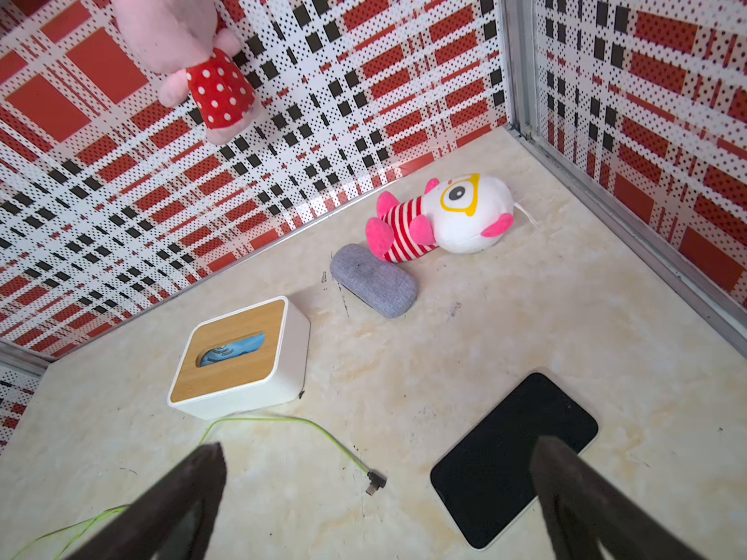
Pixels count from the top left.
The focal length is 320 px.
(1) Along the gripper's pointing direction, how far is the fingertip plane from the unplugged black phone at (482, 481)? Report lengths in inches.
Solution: 4.9
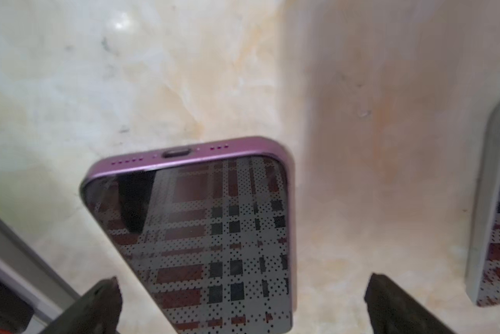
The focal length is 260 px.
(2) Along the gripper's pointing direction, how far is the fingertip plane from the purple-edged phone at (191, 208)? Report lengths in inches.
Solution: 0.7
